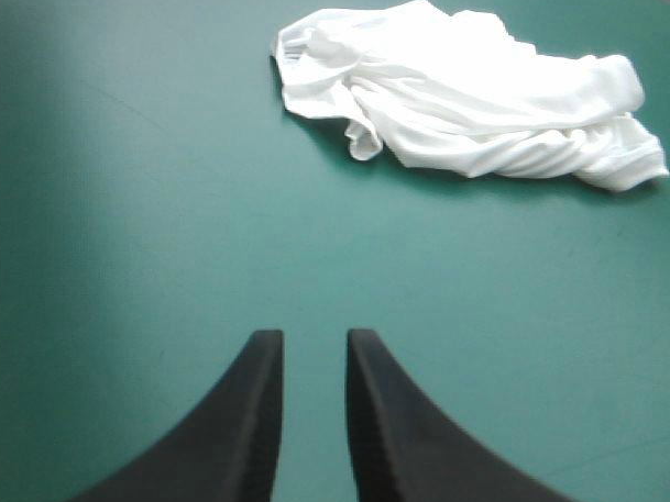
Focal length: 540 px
Query: How far should the fingers shift up or down, in the wrist frame, to be in line with the T-shirt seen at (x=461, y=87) (centimeters)? Reply in plain English.
Result: 1.4 centimeters up.
Query: Should the end effector go left or right so it's aligned with the T-shirt? Reply in plain English.
Result: Hmm, right.
Query: The T-shirt — depth (centimeters)? Reply in plain English.
Result: About 48.5 centimeters from the camera.
